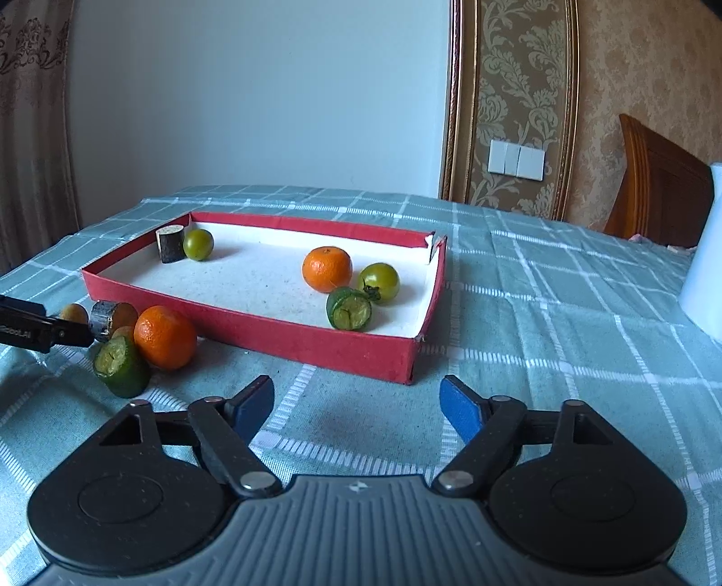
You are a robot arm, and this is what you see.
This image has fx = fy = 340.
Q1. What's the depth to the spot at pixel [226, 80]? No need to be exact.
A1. 734 millimetres

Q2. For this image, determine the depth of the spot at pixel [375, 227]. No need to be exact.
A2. 345 millimetres

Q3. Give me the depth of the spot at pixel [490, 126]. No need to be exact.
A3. 735 millimetres

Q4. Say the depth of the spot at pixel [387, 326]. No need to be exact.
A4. 247 millimetres

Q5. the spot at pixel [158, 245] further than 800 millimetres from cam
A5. no

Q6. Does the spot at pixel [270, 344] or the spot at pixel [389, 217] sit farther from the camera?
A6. the spot at pixel [389, 217]

